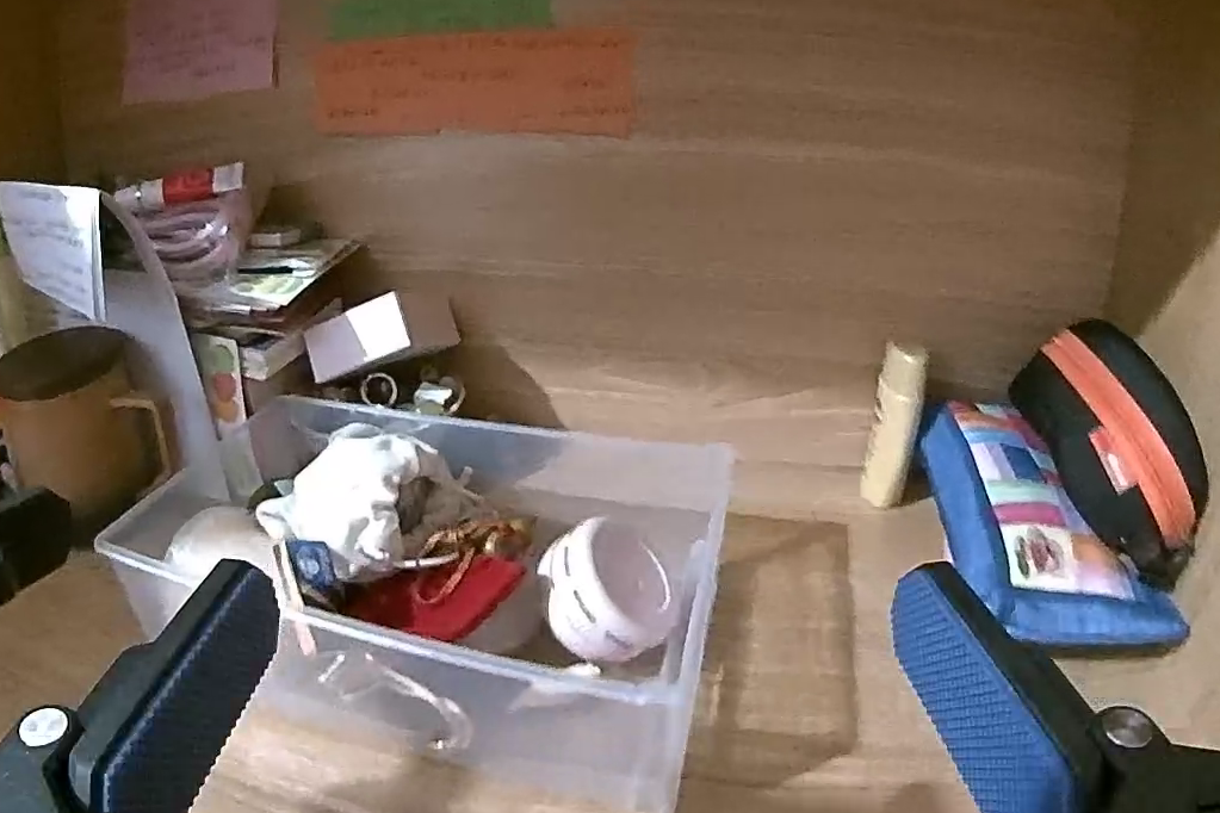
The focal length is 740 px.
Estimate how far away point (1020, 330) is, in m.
0.373
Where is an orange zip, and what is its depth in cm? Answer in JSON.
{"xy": [1116, 448], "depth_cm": 25.3}
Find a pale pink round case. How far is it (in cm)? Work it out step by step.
Position in the image: (611, 589)
Edges: (570, 529), (637, 657)
Apparent span = sqrt((637 - 570)^2 + (657 - 529)^2) = 144 px
Physical span: about 5.7 cm
Depth = focal length * physical span / apparent span = 740 * 5.7 / 144 = 29.3 cm
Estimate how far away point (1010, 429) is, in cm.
34.2
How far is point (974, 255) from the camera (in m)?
0.368
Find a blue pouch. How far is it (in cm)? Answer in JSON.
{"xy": [1038, 546], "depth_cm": 26.4}
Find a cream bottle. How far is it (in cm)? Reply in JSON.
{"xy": [897, 424], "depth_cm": 37.1}
